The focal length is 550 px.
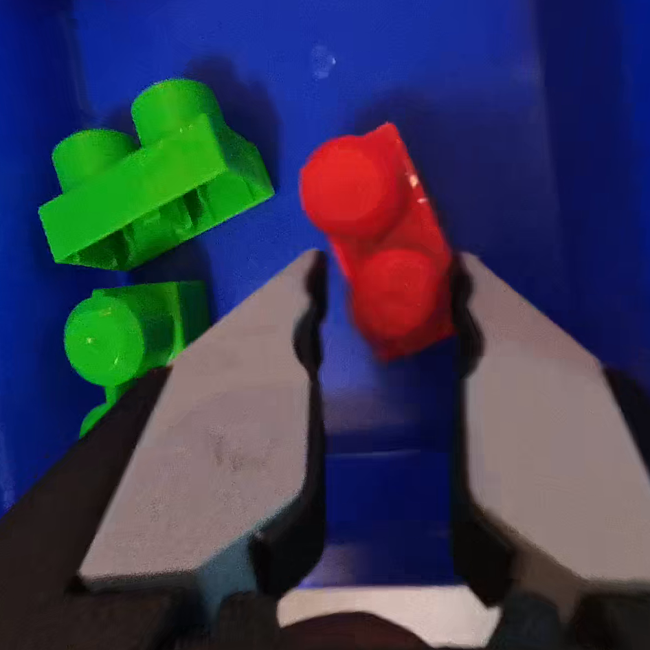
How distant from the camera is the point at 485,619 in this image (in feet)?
0.614

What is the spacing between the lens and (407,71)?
0.561 feet

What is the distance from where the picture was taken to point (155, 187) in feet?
0.549

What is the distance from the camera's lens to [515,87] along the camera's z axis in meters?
0.161

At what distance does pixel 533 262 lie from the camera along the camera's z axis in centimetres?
16.6

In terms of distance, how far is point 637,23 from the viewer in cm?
13.7

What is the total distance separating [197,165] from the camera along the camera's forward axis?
6.37 inches

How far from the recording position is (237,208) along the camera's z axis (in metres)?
0.190

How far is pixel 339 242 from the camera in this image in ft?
0.474
